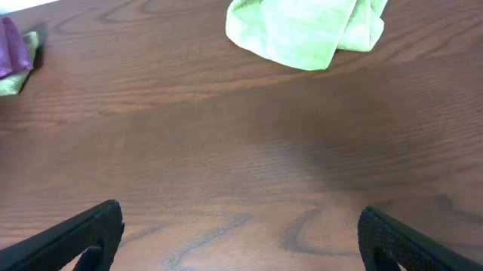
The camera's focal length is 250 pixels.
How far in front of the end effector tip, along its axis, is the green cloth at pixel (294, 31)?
roughly 0.32 metres
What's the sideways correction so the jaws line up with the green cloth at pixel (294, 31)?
right: 0.08 metres
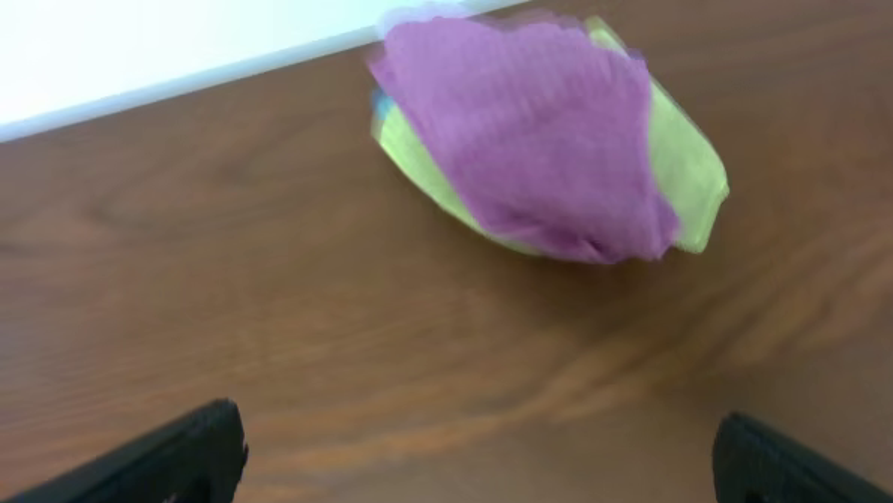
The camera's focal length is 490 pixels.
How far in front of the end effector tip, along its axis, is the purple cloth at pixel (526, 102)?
roughly 0.24 metres
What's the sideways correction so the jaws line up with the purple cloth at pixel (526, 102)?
right: 0.03 metres
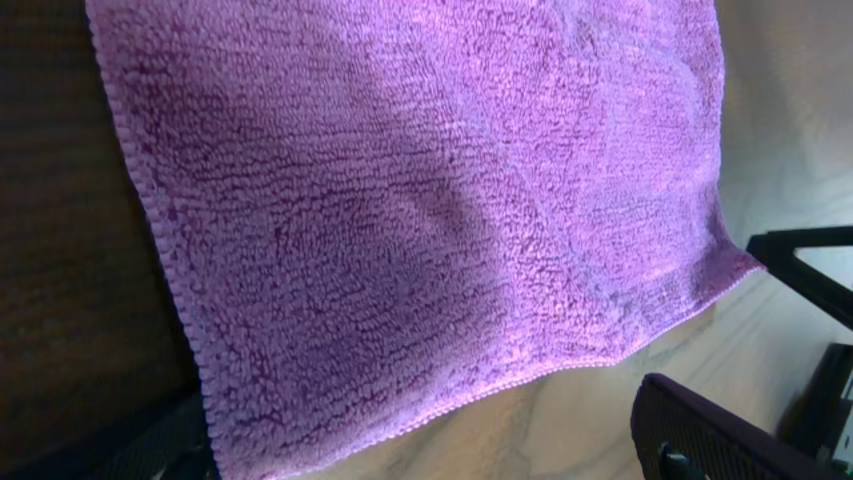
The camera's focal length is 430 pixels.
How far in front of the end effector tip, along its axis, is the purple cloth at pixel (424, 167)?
roughly 0.05 metres
